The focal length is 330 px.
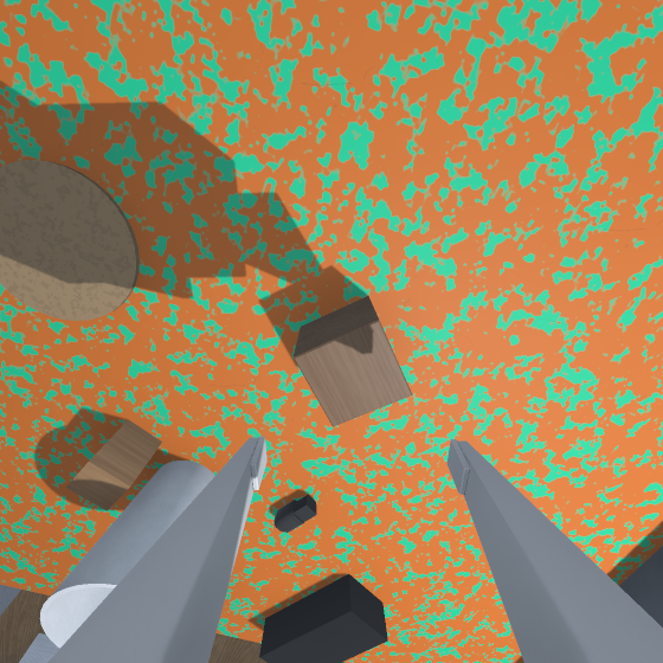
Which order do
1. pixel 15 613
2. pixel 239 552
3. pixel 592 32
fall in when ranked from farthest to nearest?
pixel 15 613 → pixel 239 552 → pixel 592 32

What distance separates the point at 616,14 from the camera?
17.7 cm

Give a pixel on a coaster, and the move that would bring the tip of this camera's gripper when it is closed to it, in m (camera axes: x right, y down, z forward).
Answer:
(64,242), offset (-0.186, -0.109, 0.076)

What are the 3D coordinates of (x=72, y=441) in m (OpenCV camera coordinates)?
(-0.219, 0.093, 0.276)

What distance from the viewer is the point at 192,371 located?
0.830 ft

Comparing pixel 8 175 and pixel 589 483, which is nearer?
pixel 8 175

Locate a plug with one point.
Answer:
[295, 514]

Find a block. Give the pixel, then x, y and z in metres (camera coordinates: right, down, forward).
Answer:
(349, 362), at (0.011, 0.018, 0.191)

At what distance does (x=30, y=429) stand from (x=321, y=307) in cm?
26.6

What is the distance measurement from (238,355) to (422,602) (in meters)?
0.341

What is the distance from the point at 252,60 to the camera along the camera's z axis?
18.4cm

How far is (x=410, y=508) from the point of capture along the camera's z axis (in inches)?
12.03

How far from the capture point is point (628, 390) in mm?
261

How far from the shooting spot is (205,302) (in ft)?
0.766

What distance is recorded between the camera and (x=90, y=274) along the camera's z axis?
0.222 meters

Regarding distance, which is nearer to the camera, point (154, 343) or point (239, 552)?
point (154, 343)

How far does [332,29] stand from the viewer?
179 millimetres

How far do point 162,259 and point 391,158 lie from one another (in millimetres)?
165

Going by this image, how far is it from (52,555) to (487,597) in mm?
453

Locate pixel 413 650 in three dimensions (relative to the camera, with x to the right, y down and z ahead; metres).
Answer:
(0.098, 0.379, 0.387)
